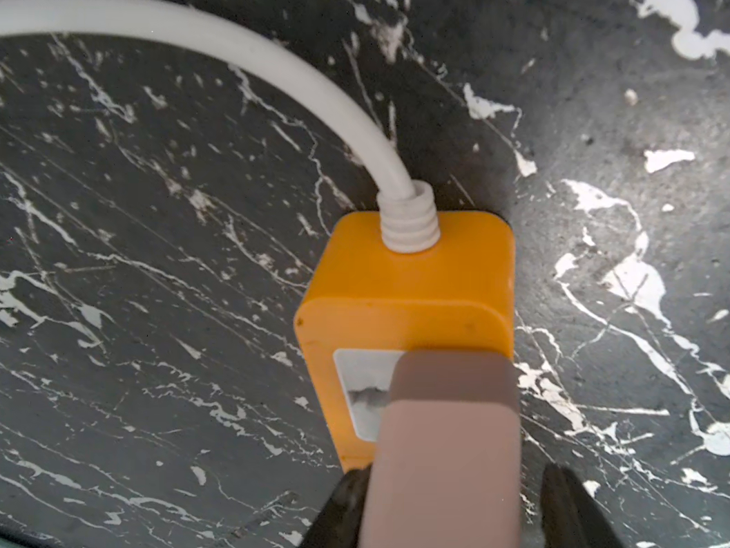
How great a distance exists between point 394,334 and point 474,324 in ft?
0.056

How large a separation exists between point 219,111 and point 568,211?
0.283ft

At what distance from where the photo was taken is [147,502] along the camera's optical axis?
259 mm

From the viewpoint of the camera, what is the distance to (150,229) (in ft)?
0.477

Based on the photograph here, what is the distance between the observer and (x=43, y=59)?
120mm

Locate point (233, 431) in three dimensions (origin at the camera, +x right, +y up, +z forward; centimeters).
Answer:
(-4.8, -5.6, 20.2)

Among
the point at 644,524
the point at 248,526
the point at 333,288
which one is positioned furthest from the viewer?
the point at 248,526

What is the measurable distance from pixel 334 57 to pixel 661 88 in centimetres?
7.0

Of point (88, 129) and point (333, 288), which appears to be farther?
point (88, 129)

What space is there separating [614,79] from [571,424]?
4.43 inches

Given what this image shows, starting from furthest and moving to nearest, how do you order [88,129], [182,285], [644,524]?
[644,524] → [182,285] → [88,129]

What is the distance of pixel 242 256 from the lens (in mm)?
143

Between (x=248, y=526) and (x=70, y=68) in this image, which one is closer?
(x=70, y=68)

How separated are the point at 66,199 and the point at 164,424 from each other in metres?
0.098

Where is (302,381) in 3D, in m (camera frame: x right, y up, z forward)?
(-0.019, -0.034, 0.172)

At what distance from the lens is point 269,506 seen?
0.774ft

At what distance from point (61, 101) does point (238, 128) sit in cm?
4.3

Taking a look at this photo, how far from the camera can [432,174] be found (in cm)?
11.0

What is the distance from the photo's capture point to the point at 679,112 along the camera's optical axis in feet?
0.279

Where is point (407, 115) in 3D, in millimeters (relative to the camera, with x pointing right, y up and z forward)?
(10, 34, 103)

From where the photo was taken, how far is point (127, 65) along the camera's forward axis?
115 mm

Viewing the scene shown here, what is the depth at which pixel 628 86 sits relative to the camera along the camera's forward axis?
0.280 ft
